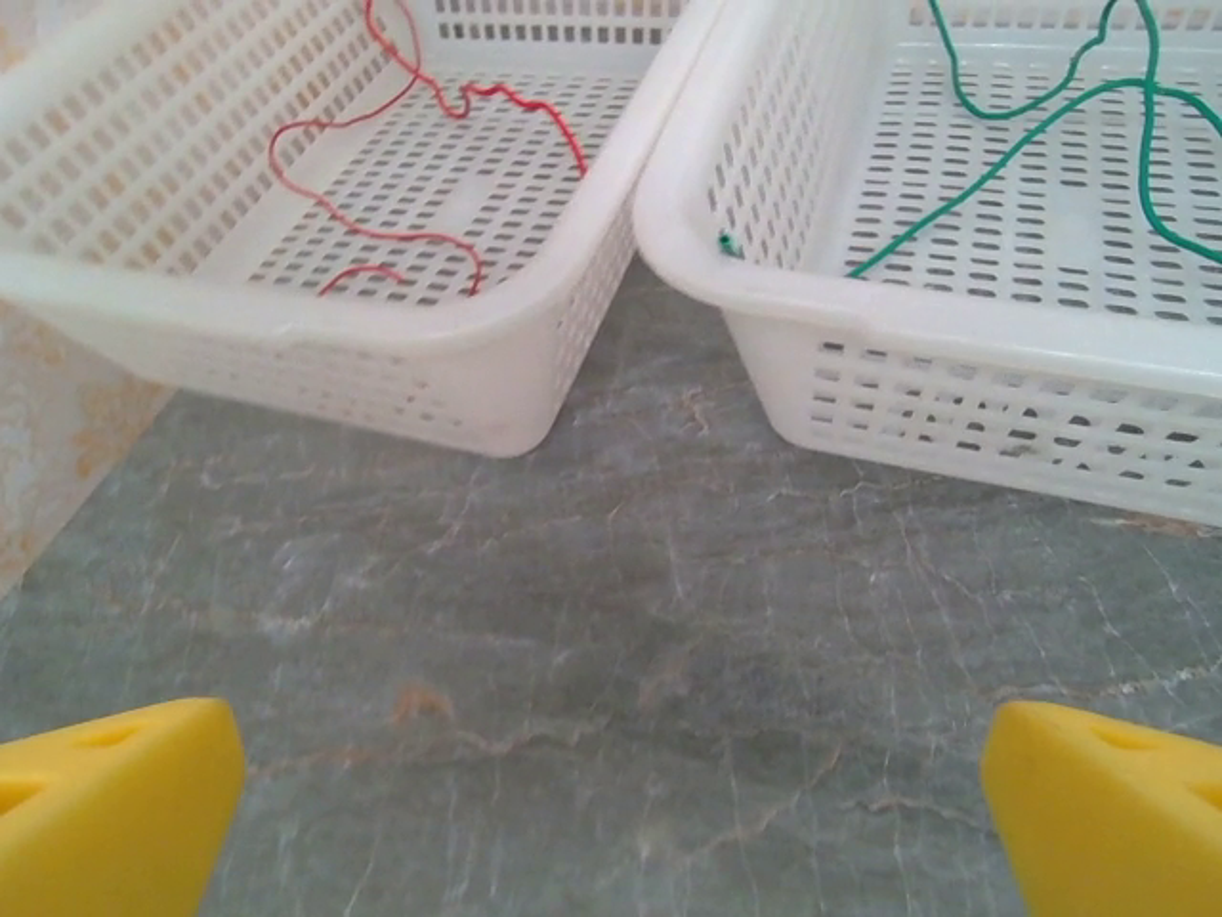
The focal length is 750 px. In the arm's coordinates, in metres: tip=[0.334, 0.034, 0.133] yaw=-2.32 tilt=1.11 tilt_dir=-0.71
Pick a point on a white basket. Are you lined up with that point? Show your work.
White basket: at (1033, 348)
Where the gripper would land if lowered vertically: (661, 888)
Gap right in the image: about 0.081 m
Gap up in the image: about 0.076 m
Image right, in the arm's axes = (cos(yaw), sin(yaw)) = (cos(-2.32), sin(-2.32)) = (-0.681, -0.732)
Image up, in the arm's axes = (-sin(yaw), cos(yaw)) = (0.732, -0.681)
Move = gap right * image right + gap up * image up = 0.081 * (-0.681, -0.732) + 0.076 * (0.732, -0.681) = (0.000, -0.111) m
Target = tip + move = (0.334, 0.034) + (0.000, -0.111) = (0.334, -0.077) m
Length of the move = sqrt(0.000^2 + (-0.111)^2) = 0.111 m
Lined up (within 0.02 m)? 0.111 >= 0.02, so no
